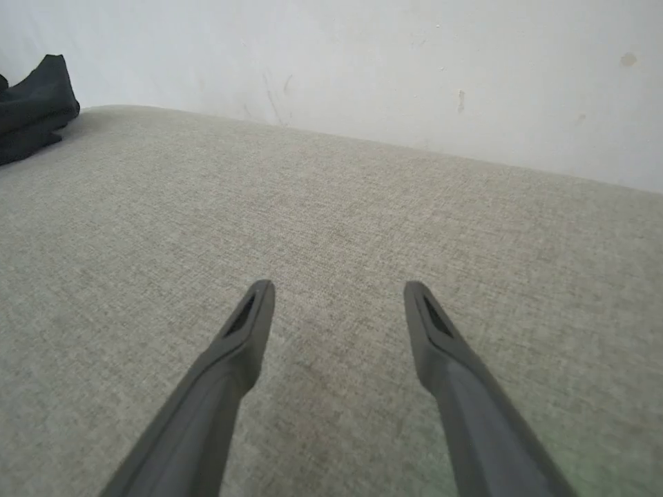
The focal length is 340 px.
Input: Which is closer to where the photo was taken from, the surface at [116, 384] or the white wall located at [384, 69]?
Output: the surface at [116, 384]
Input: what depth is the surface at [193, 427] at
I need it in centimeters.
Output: about 6.3 centimeters
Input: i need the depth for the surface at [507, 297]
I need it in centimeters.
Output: about 12.2 centimeters
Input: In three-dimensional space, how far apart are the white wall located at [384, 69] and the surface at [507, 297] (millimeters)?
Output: about 312 millimeters
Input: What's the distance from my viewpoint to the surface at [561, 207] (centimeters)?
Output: about 16.8 centimeters
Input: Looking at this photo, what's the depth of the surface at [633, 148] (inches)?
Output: about 10.6 inches
